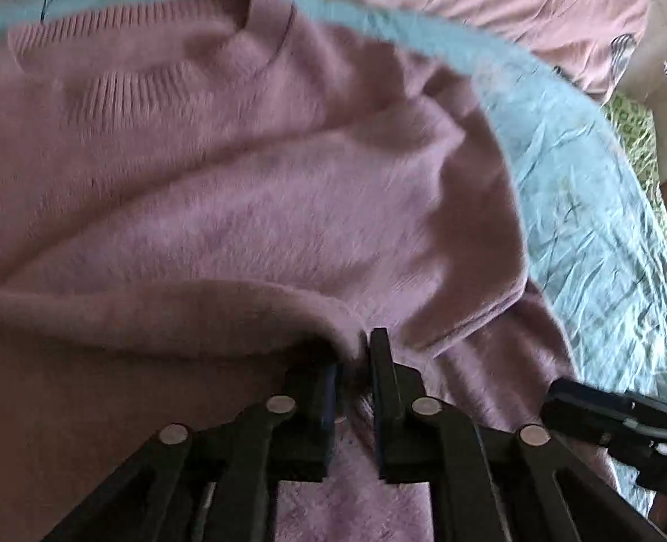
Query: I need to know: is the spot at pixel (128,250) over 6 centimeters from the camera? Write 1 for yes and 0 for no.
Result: 1
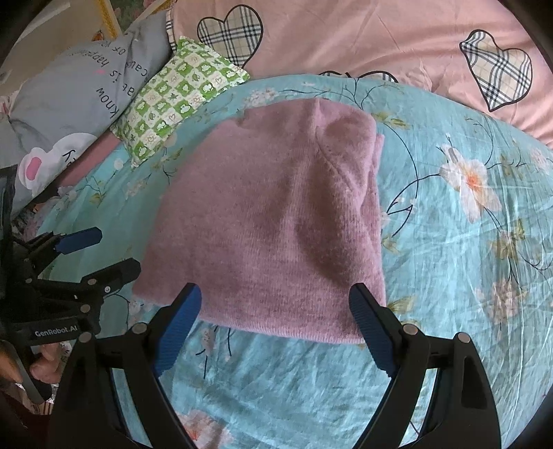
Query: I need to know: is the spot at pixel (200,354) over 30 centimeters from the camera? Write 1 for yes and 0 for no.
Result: 0
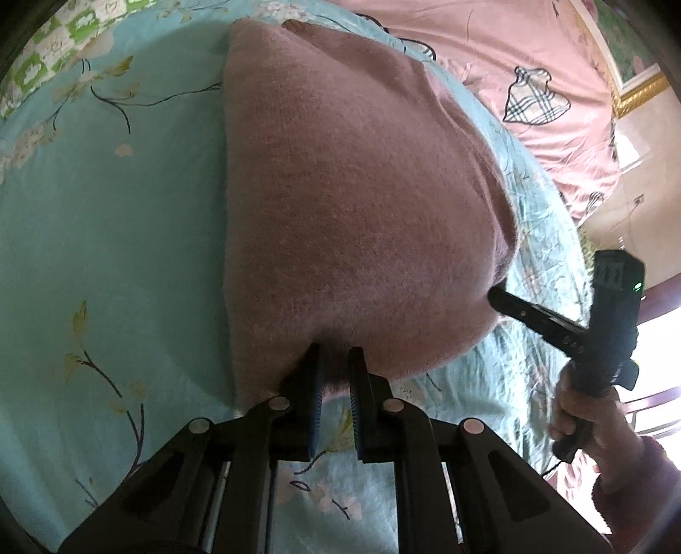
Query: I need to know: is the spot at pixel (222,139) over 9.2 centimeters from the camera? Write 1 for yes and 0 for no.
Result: 1
